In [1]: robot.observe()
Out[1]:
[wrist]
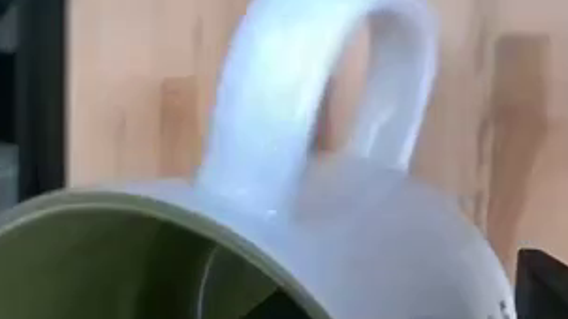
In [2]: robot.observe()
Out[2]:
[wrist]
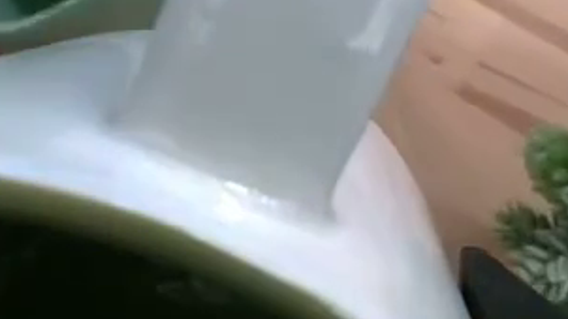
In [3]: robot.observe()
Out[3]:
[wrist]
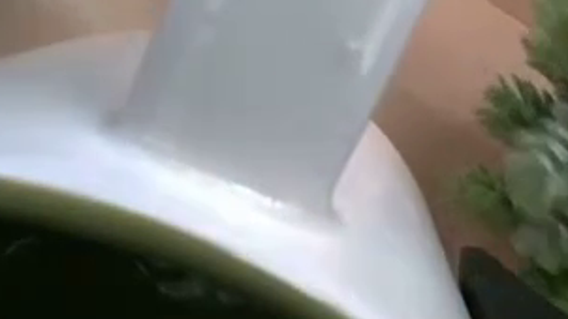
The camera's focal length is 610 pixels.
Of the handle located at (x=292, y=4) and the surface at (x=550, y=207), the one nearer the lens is the handle located at (x=292, y=4).
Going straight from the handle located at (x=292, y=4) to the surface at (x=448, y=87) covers 15.0 cm.
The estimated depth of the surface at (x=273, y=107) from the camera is 8.2 cm.
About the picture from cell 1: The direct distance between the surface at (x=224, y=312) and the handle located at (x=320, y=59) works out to 7.1 cm.
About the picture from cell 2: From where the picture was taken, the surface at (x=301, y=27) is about 7.8 cm away.
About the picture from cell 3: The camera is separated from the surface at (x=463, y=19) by 21.9 cm.
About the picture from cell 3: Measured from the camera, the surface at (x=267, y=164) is 8.2 cm away.
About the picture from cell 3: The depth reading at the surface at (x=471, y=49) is 21.9 cm.
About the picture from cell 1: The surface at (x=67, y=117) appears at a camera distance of 21.3 cm.
